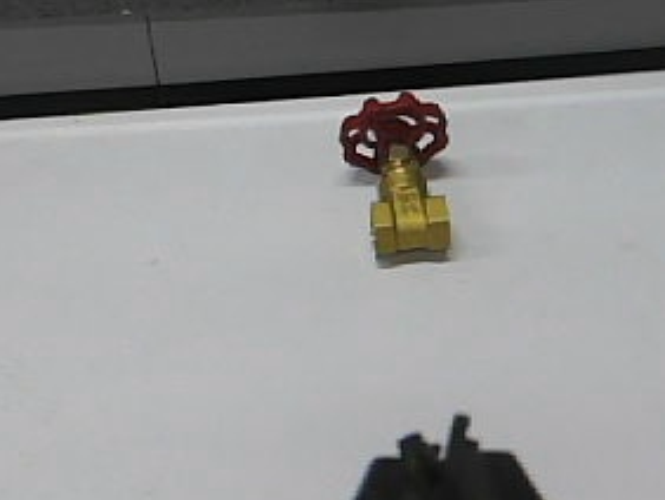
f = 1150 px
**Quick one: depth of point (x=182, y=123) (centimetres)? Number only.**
60.2

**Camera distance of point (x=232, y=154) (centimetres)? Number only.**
58.1

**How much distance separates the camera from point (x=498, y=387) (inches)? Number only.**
18.1

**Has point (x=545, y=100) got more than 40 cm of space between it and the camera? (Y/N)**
Y

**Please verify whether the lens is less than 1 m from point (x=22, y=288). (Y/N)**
Y

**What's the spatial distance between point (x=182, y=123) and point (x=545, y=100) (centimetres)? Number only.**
18.9

